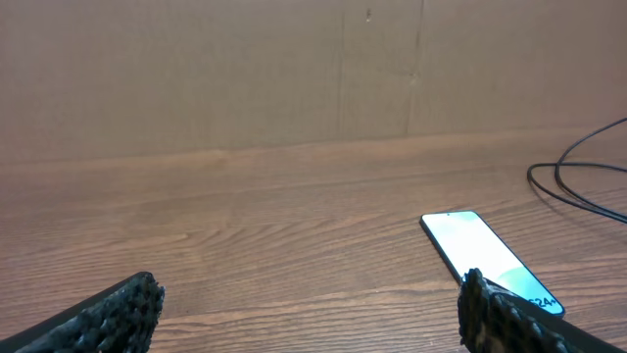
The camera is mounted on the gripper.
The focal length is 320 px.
1. How much more must the gripper move forward for its fingers to be level with the phone located at column 471, row 248, in cm? Write numbers in words.
twenty-one centimetres
2. Check whether the phone located at column 471, row 248 lies right of the TCP. Reply YES or NO.
YES
